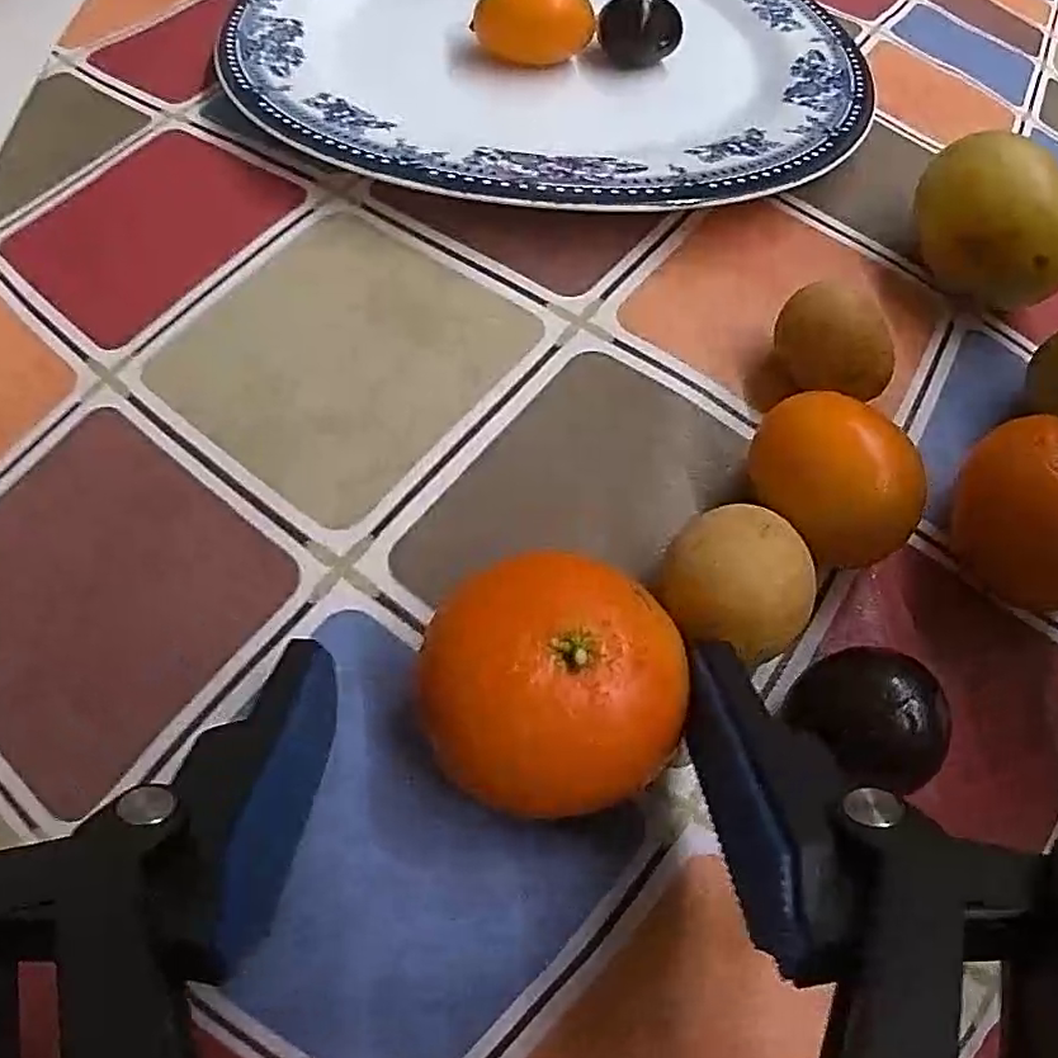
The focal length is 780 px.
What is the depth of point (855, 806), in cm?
7.4
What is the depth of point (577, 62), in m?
0.230
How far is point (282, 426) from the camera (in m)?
0.157
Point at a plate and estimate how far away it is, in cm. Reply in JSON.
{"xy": [350, 52], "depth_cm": 22.5}
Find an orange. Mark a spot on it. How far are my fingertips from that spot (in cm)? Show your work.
Where the fingertips would meet: at (506, 665), depth ≈ 13.1 cm
Orange: at (548, 665), depth ≈ 10.1 cm
Forward = object depth - fingertip depth = 10.1 - 13.1 = -3.0 cm
Right of the fingertips ≈ 0.6 cm
Down from the fingertips ≈ -0.8 cm
Total distance = √(forward² + right² + down²) = √((-3.0)² + 0.6² + (-0.8)²) = 3.2 cm
